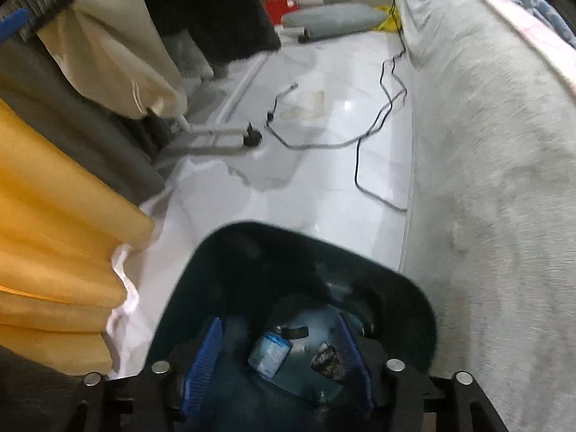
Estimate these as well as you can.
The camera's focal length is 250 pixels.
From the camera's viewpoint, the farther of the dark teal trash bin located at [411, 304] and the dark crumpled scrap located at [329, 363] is the dark crumpled scrap.
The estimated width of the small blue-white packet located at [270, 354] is 5.9 centimetres.
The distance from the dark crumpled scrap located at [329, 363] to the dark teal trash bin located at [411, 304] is 27.1 centimetres.
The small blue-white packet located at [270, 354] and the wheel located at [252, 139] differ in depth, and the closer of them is the small blue-white packet.
